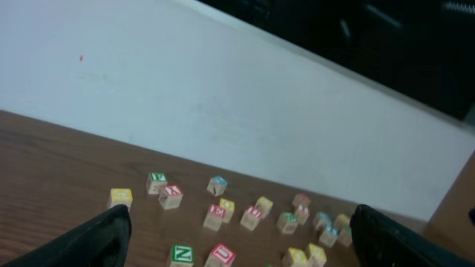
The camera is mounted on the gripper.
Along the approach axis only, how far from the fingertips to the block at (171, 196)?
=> 10.4 inches
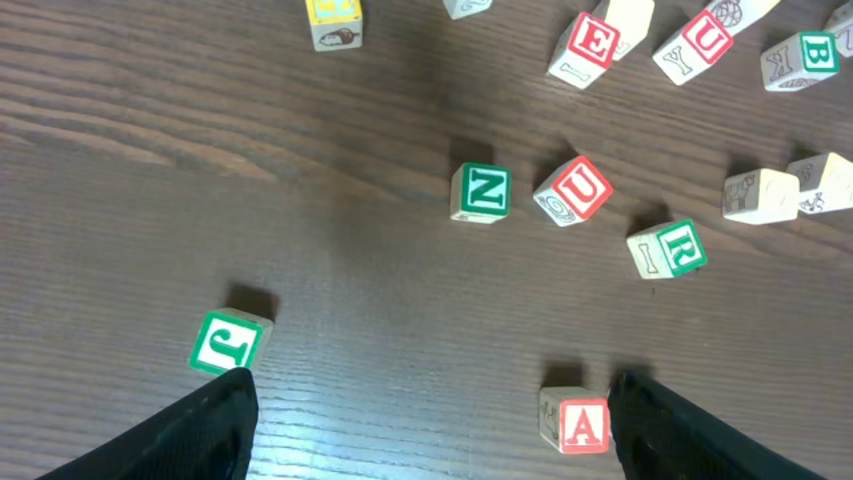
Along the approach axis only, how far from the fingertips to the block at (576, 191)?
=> 6.9 inches
